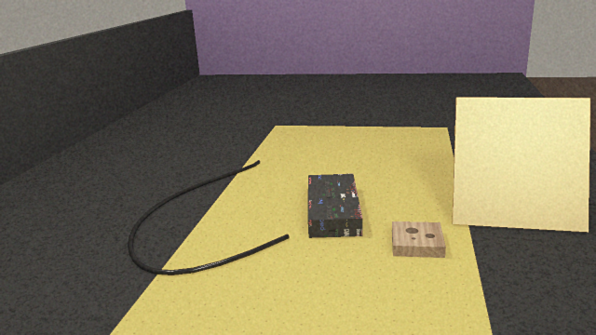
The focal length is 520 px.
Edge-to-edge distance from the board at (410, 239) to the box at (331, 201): 37 millimeters
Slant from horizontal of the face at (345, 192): 0°
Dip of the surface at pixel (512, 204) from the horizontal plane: 64°
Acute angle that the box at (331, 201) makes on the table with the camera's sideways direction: 89°
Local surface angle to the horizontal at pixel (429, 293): 0°
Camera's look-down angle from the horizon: 22°
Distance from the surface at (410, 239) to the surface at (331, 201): 127 millimeters
